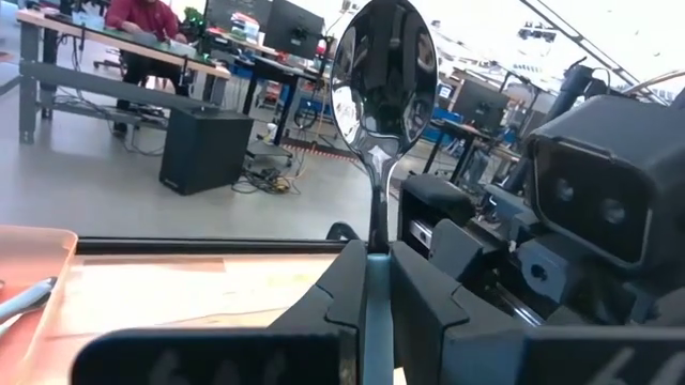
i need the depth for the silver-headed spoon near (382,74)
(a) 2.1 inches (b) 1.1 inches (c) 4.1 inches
c
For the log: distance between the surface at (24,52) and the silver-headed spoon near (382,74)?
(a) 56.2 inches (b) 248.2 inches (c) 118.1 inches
c
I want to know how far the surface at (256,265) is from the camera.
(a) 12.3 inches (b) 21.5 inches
b
